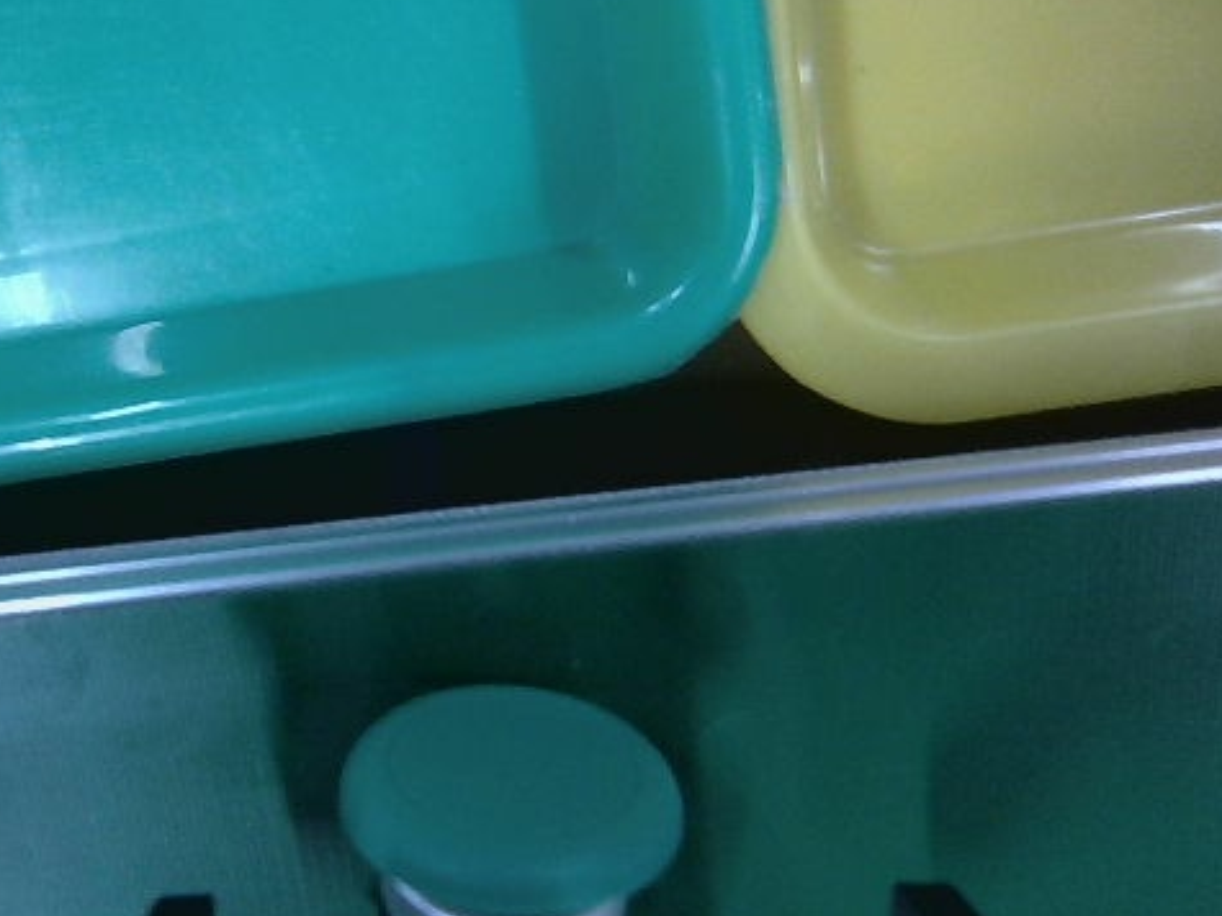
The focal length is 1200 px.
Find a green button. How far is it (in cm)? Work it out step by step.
Pixel: (518, 804)
Edge pixels: (340, 804), (680, 804)
Apparent size = 680 - 340 = 340 px
True size ≈ 4.3 cm
Distance = focal length * true size / apparent size = 1200 * 4.3 / 340 = 15.2 cm
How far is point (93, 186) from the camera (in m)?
0.204
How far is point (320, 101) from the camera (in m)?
0.198
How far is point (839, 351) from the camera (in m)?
0.181
